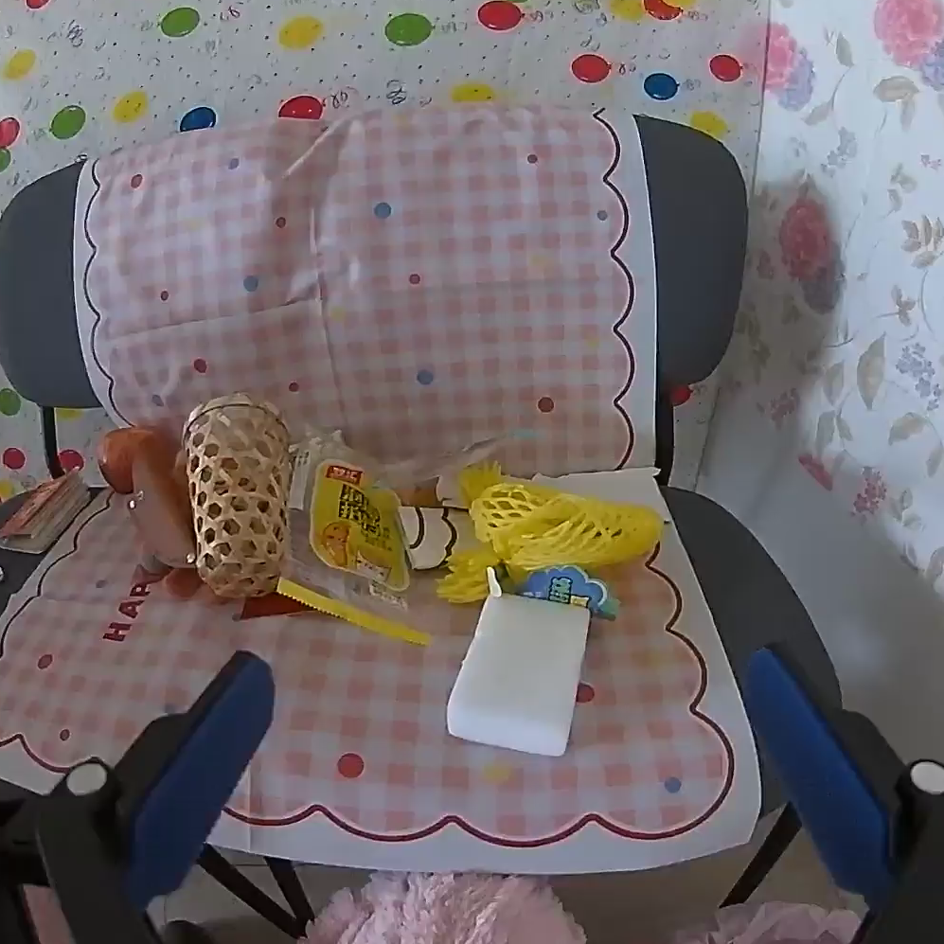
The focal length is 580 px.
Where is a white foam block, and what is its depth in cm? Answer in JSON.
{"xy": [516, 684], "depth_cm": 32.2}
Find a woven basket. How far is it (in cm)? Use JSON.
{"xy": [232, 440], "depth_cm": 38.5}
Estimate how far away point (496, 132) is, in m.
0.46
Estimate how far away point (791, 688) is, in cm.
9.1
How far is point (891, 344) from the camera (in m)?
0.51
